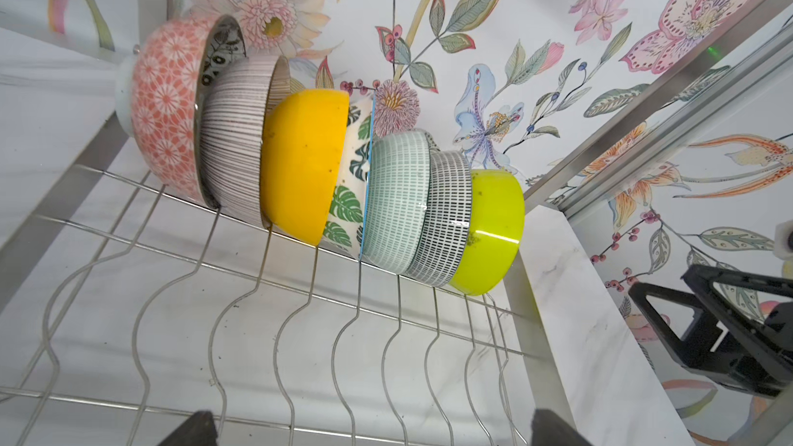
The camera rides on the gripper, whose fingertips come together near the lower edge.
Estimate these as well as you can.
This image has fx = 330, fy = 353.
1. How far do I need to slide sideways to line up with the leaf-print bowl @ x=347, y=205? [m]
0.018 m to the left
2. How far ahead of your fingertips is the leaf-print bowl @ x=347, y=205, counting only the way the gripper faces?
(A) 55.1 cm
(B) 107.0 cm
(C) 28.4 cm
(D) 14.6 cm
D
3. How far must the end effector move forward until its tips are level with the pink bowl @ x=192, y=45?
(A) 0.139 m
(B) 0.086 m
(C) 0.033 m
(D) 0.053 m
A
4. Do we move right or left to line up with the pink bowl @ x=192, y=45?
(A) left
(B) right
A
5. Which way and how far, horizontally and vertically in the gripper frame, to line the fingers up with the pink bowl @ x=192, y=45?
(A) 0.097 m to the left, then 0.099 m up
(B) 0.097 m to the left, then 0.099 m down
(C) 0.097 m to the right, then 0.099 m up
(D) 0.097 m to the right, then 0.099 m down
A
